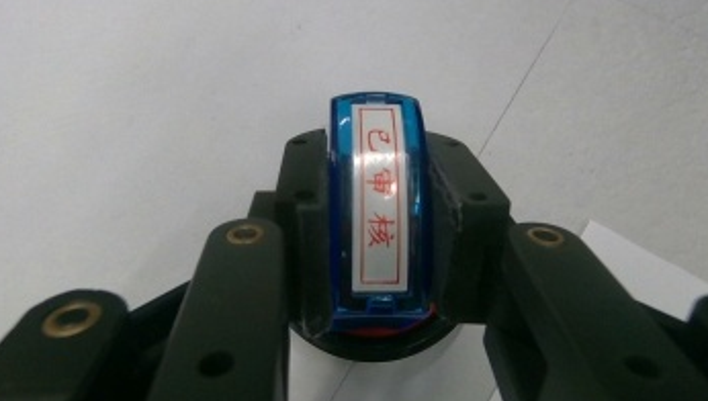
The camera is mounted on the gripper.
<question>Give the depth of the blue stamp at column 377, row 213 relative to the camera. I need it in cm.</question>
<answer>~9.8 cm.</answer>
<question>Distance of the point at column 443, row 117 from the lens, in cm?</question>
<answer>~16.3 cm.</answer>
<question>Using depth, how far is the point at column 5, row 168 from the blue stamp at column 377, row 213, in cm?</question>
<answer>~14.3 cm.</answer>
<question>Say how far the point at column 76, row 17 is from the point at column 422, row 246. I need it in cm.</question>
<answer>~17.3 cm.</answer>
